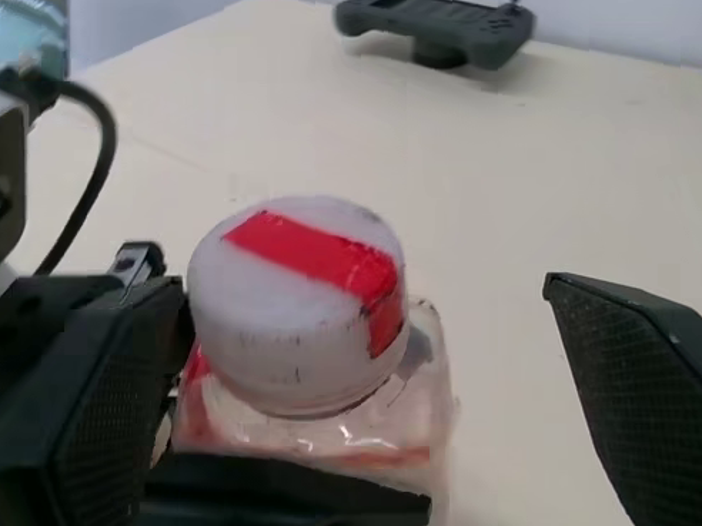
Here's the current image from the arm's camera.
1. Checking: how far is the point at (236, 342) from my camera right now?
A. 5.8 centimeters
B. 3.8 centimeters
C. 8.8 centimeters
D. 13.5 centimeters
C.
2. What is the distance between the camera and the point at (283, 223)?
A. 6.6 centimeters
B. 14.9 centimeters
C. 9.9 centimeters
C.
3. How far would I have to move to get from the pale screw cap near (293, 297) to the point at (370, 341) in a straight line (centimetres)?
1.5 centimeters
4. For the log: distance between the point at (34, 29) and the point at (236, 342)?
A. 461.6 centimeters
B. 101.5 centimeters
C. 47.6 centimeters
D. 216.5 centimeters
B.
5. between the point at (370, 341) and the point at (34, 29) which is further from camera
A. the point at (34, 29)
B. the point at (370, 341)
A.
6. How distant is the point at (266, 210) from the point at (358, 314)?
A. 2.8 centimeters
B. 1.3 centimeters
A.
